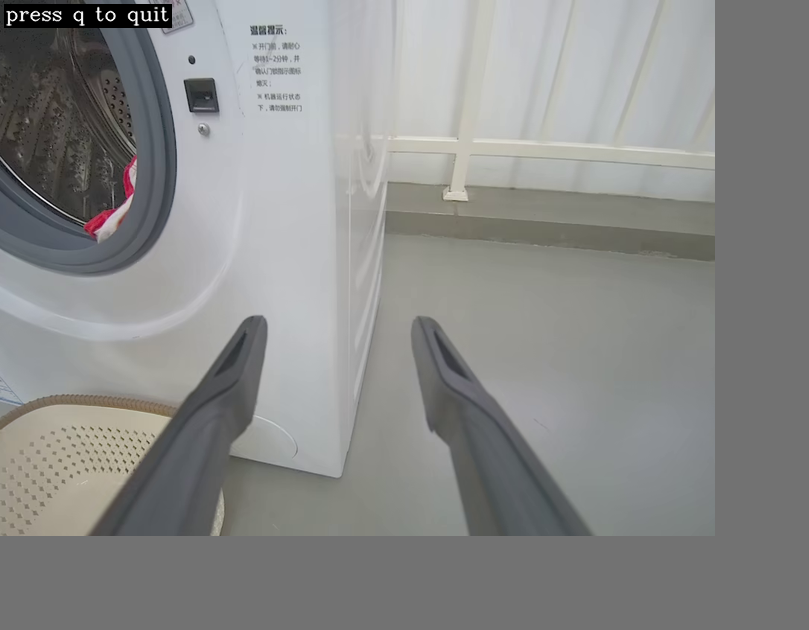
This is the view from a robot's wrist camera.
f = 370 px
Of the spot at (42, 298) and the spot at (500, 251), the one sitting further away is the spot at (500, 251).
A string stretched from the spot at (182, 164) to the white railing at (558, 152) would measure 109.3 cm.
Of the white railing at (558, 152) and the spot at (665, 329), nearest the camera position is the spot at (665, 329).
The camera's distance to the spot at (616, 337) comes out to 74.1 cm.
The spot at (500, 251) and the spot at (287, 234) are 88.5 cm apart.
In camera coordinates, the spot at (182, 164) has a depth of 28.1 cm.
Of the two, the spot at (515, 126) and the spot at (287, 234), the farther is the spot at (515, 126).
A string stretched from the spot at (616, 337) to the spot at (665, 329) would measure 11.6 cm.
